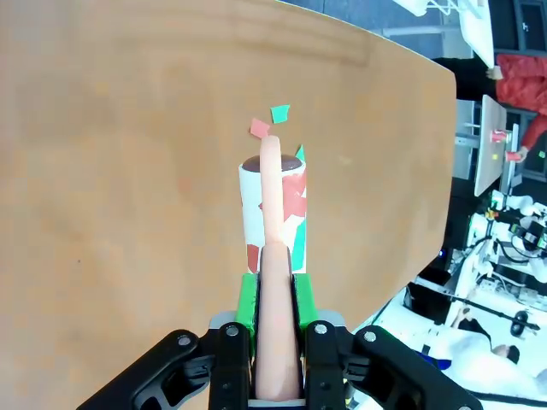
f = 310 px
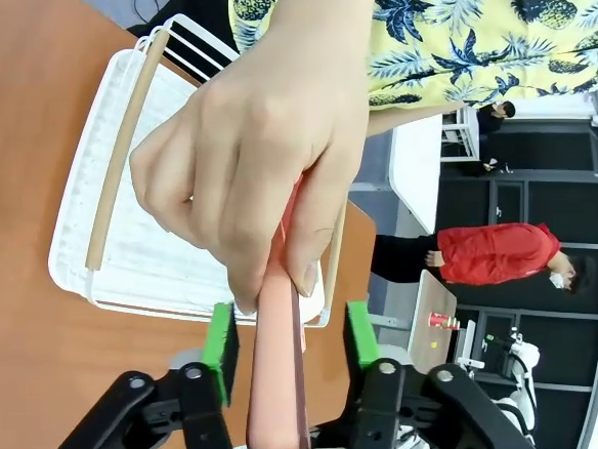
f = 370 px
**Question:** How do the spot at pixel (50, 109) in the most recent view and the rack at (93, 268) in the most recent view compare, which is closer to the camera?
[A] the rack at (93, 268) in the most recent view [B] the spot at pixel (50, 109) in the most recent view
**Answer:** [A]

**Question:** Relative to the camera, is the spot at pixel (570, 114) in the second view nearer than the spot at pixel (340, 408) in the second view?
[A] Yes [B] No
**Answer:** [B]

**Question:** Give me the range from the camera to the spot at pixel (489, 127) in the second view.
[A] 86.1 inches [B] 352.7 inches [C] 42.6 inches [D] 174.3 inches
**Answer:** [D]

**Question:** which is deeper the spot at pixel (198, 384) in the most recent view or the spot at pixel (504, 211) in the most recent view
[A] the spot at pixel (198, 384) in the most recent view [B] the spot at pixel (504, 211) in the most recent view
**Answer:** [B]

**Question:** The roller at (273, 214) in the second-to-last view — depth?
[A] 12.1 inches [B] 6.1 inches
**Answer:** [B]

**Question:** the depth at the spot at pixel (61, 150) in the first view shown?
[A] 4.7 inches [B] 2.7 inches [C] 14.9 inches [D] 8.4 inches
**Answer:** [D]

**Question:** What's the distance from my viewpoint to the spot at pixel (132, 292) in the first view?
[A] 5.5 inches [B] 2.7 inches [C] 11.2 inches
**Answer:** [C]

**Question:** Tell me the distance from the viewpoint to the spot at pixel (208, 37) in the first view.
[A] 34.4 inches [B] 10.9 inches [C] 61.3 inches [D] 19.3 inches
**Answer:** [B]

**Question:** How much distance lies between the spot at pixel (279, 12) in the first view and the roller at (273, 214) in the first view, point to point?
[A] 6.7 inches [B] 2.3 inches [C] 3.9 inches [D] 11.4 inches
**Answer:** [D]

